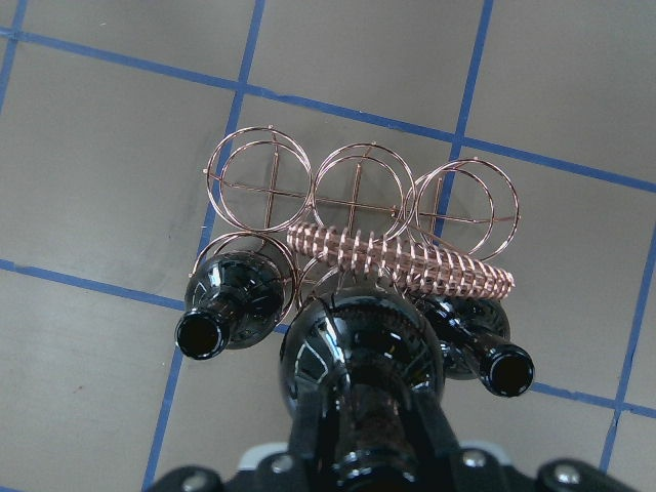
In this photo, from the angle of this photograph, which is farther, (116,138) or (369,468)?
(116,138)

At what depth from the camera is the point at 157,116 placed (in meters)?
0.49

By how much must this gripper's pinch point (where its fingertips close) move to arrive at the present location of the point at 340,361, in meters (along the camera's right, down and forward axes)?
(-0.008, -0.017, 0.014)

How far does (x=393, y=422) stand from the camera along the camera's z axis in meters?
0.13

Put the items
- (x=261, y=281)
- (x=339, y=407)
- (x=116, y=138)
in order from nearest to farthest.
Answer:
(x=339, y=407) < (x=261, y=281) < (x=116, y=138)

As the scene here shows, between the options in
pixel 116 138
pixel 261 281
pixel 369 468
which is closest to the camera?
pixel 369 468

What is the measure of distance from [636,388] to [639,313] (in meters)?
0.08

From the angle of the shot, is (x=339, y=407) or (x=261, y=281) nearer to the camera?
(x=339, y=407)

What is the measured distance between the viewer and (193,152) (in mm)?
497

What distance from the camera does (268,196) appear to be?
50.0 centimetres

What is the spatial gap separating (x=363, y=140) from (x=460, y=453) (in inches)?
16.49

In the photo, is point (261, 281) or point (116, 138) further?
point (116, 138)

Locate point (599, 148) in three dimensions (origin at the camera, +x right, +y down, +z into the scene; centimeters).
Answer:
(28.3, -10.1, 50.5)

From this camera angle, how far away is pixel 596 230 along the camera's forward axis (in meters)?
0.51

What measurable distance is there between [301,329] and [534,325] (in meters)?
0.39

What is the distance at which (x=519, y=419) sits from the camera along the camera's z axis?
51.0 centimetres

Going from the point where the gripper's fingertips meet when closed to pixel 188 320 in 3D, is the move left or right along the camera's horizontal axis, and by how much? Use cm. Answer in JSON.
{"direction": "left", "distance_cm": 8.8}

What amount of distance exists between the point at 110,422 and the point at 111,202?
9.22 inches

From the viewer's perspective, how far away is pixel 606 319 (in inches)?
20.09

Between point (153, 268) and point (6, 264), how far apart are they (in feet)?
0.51

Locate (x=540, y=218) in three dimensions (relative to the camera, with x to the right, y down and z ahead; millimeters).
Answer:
(221, -26, 506)

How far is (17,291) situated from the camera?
0.50 m

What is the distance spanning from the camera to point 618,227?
1.666ft

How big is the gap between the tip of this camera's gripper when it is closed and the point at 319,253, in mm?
64

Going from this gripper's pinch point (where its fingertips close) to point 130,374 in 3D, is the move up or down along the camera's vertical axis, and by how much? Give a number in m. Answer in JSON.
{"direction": "down", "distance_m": 0.080}

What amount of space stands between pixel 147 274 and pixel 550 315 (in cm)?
43.3

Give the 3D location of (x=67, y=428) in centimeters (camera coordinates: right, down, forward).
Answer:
(-28.4, 19.8, 50.2)
